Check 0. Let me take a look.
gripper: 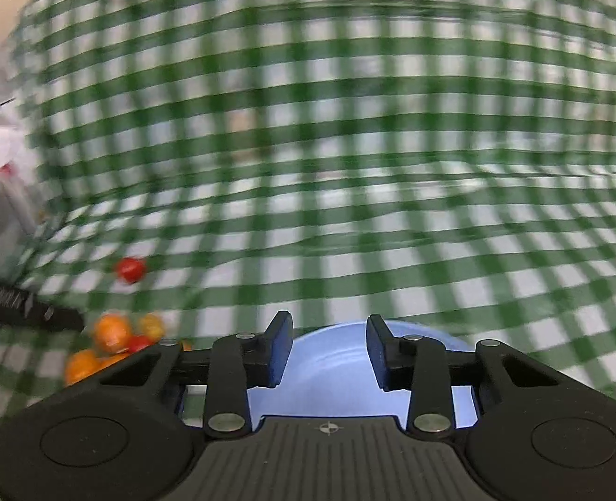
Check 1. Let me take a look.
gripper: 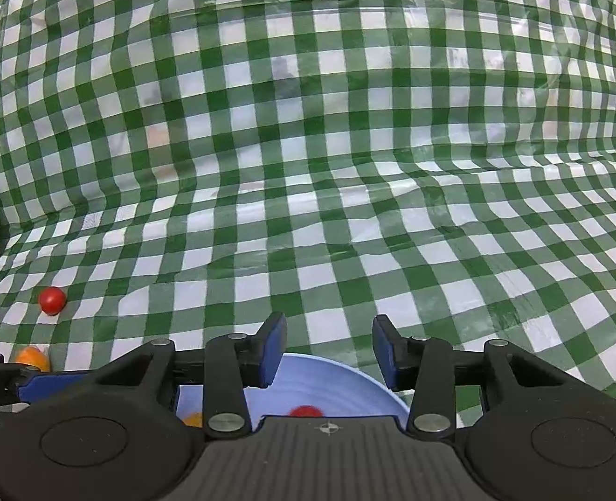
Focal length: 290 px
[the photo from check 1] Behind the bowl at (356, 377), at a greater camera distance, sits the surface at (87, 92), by 110 mm.
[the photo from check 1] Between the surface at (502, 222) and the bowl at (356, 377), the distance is 259 mm.
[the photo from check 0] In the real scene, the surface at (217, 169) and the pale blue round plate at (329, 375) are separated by 315 mm, point to point.
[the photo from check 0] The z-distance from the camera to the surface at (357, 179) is 413 mm.
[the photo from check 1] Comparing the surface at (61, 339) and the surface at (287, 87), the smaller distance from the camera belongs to the surface at (61, 339).
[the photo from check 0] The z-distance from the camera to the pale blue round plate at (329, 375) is 217 mm.
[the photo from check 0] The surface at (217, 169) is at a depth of 423 mm.
